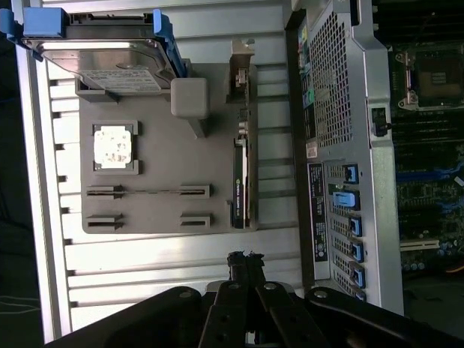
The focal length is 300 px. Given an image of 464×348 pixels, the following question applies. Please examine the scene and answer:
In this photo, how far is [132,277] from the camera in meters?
0.37

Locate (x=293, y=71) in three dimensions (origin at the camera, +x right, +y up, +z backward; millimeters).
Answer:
(72, 122, -352)

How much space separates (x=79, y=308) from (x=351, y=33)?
1.400 ft

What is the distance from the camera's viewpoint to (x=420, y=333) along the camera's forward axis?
79 millimetres

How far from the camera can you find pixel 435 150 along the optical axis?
13.99 inches

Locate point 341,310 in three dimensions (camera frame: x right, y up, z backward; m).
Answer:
(0.035, -0.043, -0.093)

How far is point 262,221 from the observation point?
1.226ft

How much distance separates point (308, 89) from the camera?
0.33m

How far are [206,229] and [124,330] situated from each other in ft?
0.86

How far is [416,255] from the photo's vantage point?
0.35m

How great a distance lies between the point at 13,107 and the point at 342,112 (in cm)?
133.4

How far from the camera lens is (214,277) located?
0.37m

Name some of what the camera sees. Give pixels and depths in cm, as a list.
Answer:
- square processor (114, 146): 34.6 cm
- computer case (343, 106): 24.6 cm
- thin memory stick (148, 190): 36.2 cm
- gpu (239, 182): 29.1 cm
- gray tray (156, 216): 36.2 cm
- hard drive (111, 57): 23.4 cm

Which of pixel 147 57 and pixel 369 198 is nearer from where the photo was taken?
pixel 369 198

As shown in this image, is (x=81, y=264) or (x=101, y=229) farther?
(x=81, y=264)

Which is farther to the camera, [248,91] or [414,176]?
[414,176]

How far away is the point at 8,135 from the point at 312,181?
4.184 ft

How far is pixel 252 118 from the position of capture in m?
0.36
